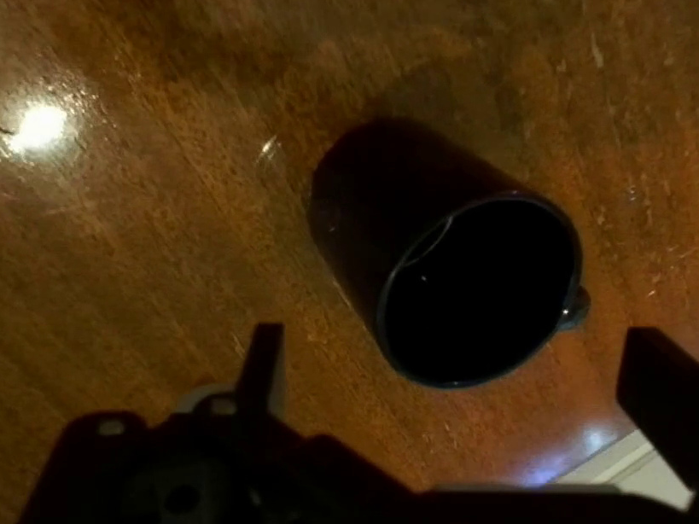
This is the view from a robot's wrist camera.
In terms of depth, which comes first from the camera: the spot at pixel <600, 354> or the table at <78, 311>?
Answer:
The table at <78, 311>.
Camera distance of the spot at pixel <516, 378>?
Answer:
39.2 centimetres.
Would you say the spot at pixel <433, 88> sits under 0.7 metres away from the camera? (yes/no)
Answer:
yes
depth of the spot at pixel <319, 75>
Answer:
26.7 centimetres from the camera.
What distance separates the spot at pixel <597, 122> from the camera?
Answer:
I'd estimate 32.6 centimetres.
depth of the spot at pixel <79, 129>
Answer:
It's about 24.4 centimetres away.
